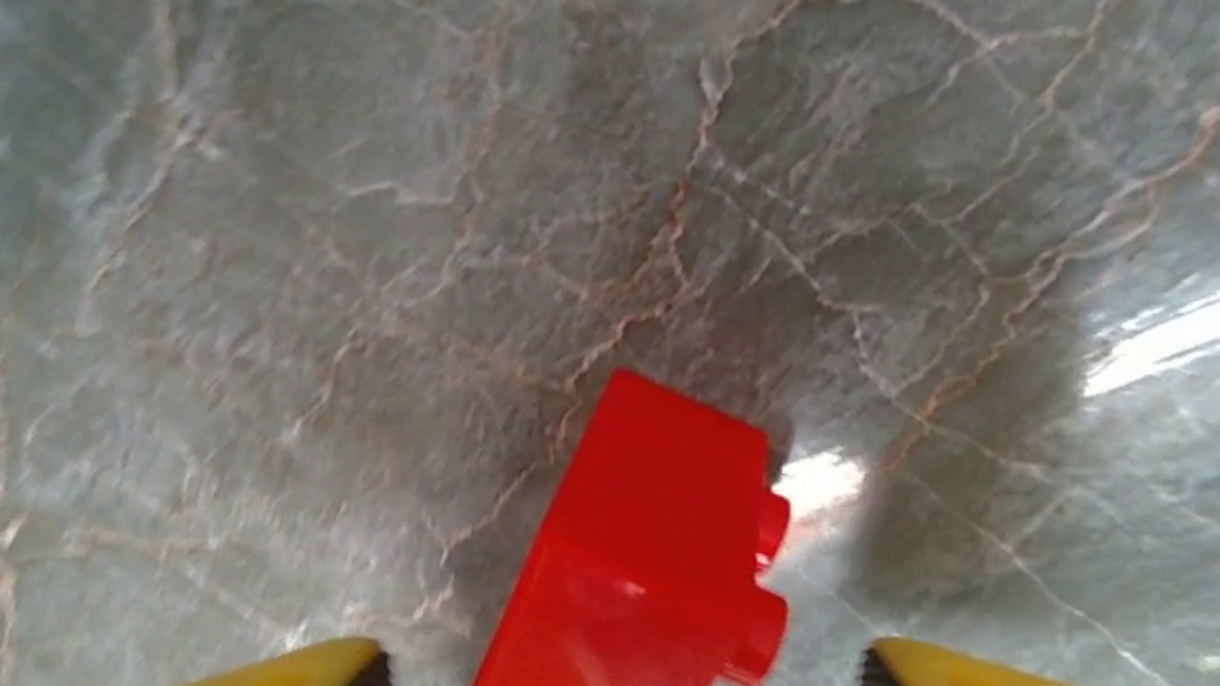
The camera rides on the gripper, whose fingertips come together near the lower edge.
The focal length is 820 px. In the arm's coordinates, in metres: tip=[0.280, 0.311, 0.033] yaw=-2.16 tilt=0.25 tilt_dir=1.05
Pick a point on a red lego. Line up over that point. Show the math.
Red lego: pixel (640, 602)
Spot straight below the gripper: (626, 674)
Gap right in the image ≈ 0.006 m
Gap up in the image ≈ 0.026 m
Image right, in the arm's axes = (cos(yaw), sin(yaw)) = (cos(-2.16), sin(-2.16)) = (-0.556, -0.831)
Image up, in the arm's axes = (-sin(yaw), cos(yaw)) = (0.831, -0.556)
Move = gap right × image right + gap up × image up = 0.006 × (-0.556, -0.831) + 0.026 × (0.831, -0.556) = (0.018, -0.019) m
Goal = tip + move = (0.280, 0.311) + (0.018, -0.019) = (0.298, 0.292) m
Length of the move = √(0.018² + (-0.019)²) = 0.026 m
Lined up to begin with (within 0.02 m)? 0.026 ≥ 0.02, so no
